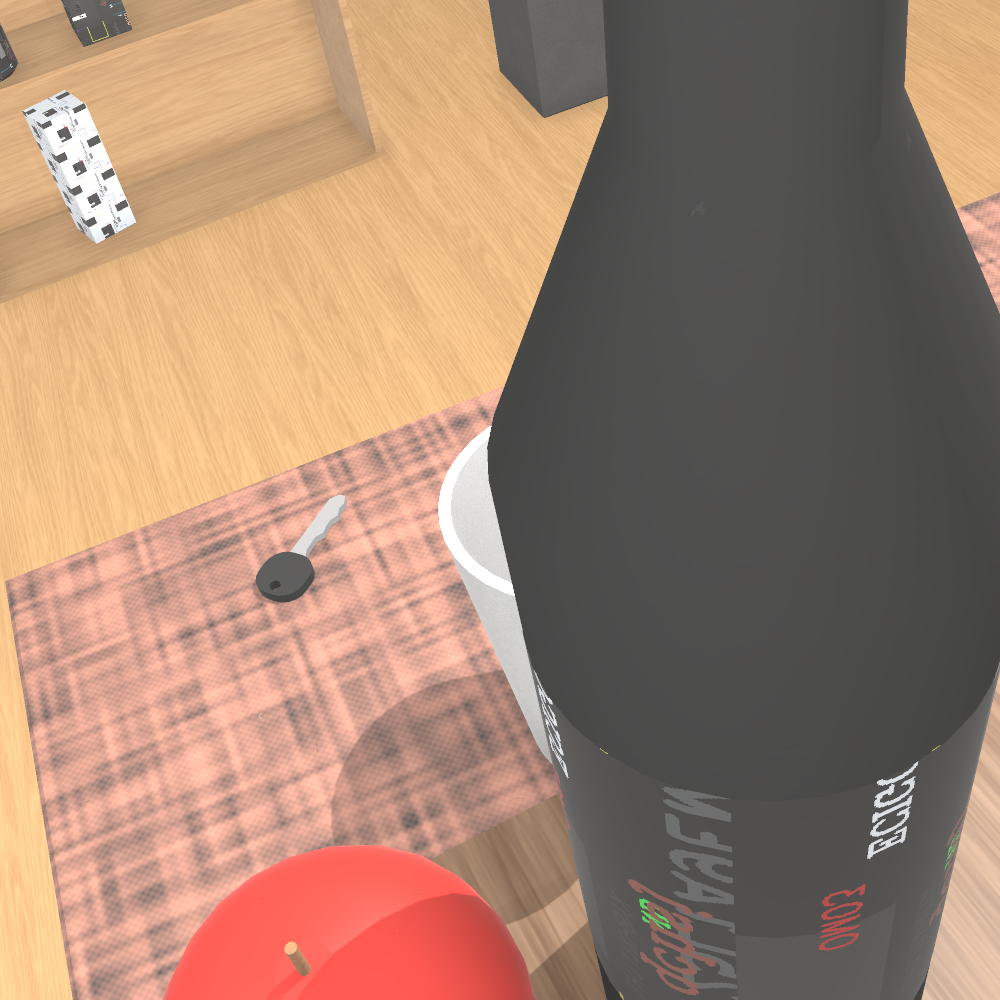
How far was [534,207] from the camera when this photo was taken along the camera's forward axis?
1.767 meters

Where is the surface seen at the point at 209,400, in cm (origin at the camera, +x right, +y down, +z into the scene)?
(-36.6, -12.5, 158.6)

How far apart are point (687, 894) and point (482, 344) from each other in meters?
1.400

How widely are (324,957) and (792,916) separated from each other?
9.6 cm

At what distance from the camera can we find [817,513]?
0.470 feet

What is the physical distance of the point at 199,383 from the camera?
1.612 meters

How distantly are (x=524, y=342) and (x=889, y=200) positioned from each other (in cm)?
5.3

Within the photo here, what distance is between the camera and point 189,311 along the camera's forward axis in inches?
67.81

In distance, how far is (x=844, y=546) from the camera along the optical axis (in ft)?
0.476

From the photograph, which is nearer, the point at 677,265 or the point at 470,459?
the point at 677,265

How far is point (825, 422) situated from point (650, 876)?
0.099 meters

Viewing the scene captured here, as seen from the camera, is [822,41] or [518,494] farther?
[518,494]

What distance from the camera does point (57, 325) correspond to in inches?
68.77

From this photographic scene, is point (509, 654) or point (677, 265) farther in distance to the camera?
point (509, 654)

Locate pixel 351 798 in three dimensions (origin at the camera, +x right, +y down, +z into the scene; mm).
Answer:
(-43, 86, 361)

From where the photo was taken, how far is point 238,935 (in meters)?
0.257

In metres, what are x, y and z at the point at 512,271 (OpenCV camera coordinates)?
(0.017, -0.304, 1.674)

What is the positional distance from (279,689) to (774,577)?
269mm

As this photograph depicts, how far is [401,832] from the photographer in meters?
0.351

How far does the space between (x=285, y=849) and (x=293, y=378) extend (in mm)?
1279

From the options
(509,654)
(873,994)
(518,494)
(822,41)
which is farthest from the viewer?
(509,654)

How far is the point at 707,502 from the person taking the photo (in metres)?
0.145

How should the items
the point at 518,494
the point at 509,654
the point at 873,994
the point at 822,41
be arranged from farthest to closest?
the point at 509,654, the point at 873,994, the point at 518,494, the point at 822,41
